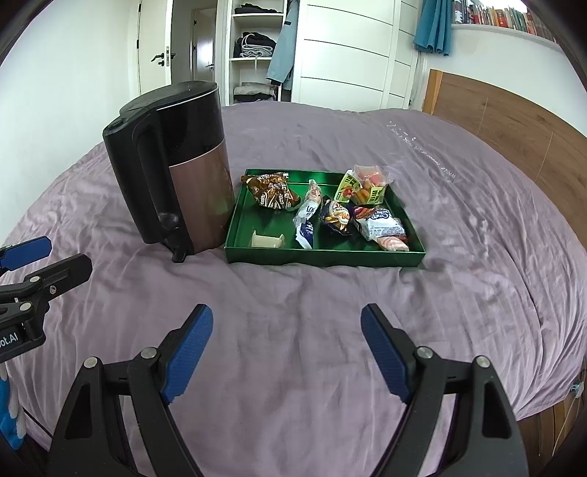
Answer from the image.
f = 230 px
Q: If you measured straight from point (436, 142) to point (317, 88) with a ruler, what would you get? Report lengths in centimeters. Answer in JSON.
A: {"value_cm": 98.5}
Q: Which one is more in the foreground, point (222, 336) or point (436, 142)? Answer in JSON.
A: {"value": "point (222, 336)"}
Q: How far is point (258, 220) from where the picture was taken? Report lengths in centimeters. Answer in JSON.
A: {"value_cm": 37.4}
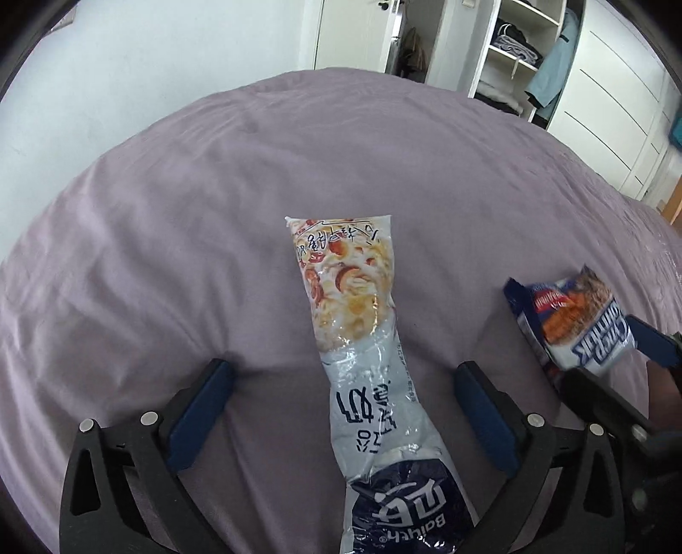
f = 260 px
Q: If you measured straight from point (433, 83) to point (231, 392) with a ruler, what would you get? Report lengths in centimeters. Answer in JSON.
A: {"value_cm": 189.1}
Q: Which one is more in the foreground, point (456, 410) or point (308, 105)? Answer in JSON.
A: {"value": "point (456, 410)"}
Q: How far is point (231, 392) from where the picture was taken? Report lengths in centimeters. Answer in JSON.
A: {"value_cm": 9.3}
